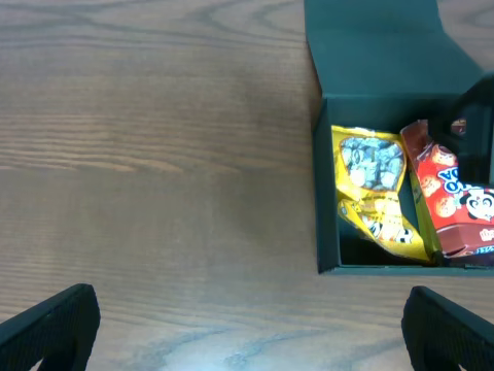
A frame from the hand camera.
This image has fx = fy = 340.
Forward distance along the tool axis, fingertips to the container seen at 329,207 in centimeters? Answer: 22.3 cm
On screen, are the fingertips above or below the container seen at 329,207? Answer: below
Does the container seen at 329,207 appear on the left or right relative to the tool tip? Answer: right
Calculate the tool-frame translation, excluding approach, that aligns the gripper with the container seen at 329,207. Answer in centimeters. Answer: right 8.3 cm, down 9.6 cm
